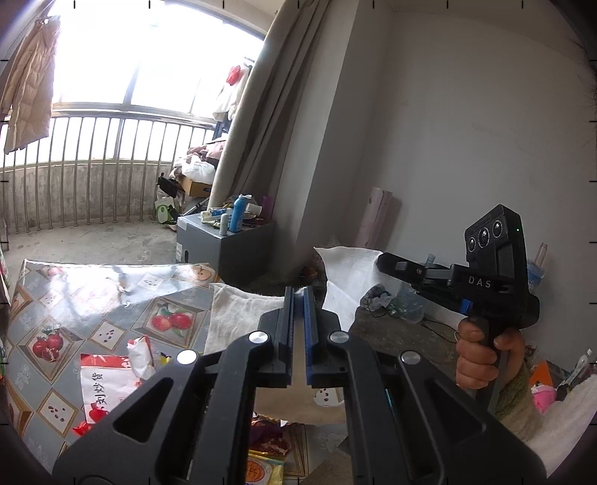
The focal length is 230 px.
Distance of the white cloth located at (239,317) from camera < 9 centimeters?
nope
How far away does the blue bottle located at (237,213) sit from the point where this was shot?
115.5 centimeters
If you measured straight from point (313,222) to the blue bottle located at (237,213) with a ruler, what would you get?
65.4 centimeters
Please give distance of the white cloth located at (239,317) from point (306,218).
141.5 centimeters
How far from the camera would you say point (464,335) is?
16.9 centimeters
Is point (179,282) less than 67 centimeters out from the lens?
yep
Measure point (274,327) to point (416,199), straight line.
180.3 centimeters
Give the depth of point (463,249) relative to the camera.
141.8 centimeters
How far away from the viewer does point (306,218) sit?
158.1 centimeters
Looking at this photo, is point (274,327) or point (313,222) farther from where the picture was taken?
point (313,222)
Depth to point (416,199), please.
161.0 centimeters
